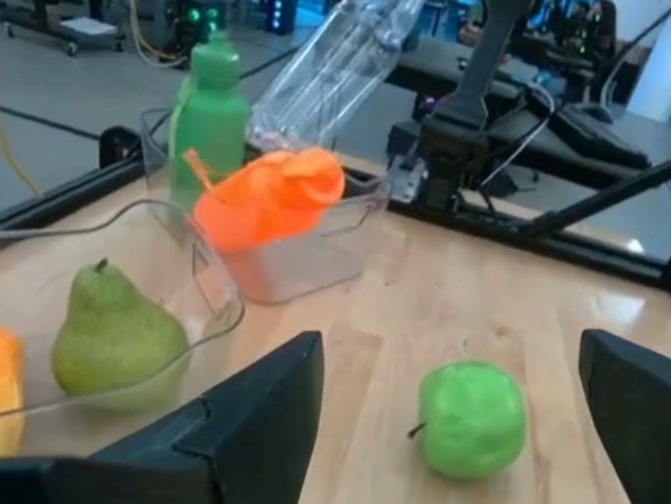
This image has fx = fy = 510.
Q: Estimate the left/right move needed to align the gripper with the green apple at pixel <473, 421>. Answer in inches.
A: 1.3 inches to the right
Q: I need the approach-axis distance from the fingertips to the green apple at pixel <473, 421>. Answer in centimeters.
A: 17.3 centimeters
